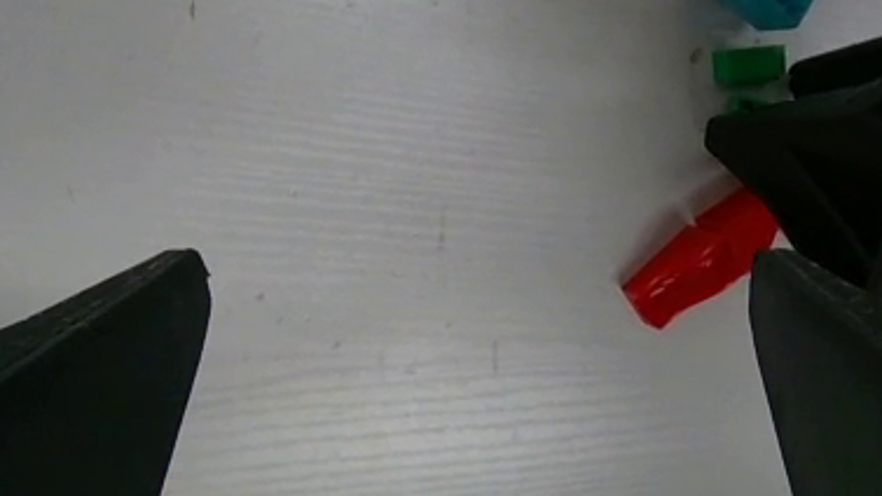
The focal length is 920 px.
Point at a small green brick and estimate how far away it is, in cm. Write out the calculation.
Pixel: (738, 64)
Edges: (714, 70), (784, 63)
Size in pixels = sqrt((784 - 714)**2 + (70 - 63)**2) = 70 px
Actual size ~ 2.4 cm
Depth = focal length * actual size / size in pixels = 920 * 2.4 / 70 = 31.5 cm
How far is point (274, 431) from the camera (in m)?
0.247
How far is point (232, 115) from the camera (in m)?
0.236
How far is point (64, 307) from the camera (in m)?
0.116
